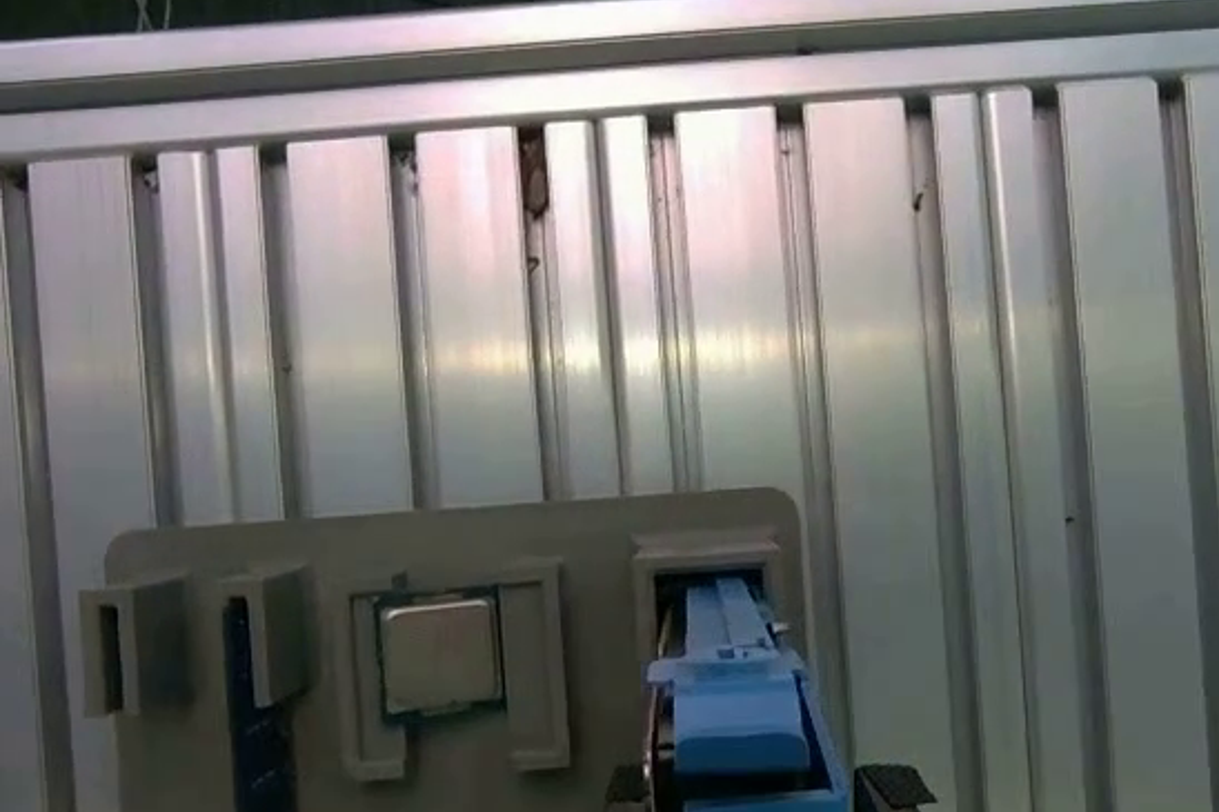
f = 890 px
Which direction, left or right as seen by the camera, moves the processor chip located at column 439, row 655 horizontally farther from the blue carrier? Left
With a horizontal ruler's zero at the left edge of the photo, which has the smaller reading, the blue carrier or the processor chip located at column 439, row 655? The processor chip
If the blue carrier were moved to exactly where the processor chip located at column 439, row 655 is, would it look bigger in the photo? No
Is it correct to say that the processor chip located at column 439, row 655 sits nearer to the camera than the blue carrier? No
